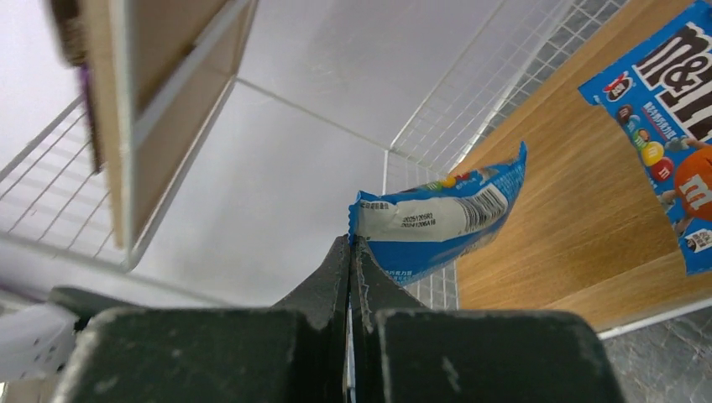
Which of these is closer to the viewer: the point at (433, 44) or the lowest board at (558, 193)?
the lowest board at (558, 193)
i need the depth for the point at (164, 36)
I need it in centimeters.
12.7 cm
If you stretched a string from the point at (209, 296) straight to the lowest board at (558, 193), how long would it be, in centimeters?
53.6 cm
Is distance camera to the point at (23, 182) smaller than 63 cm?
yes
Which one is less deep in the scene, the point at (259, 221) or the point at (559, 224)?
the point at (559, 224)
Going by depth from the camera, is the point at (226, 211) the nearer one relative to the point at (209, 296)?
yes
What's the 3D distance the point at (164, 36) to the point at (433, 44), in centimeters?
32.6 cm
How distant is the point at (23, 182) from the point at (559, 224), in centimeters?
59.6 cm
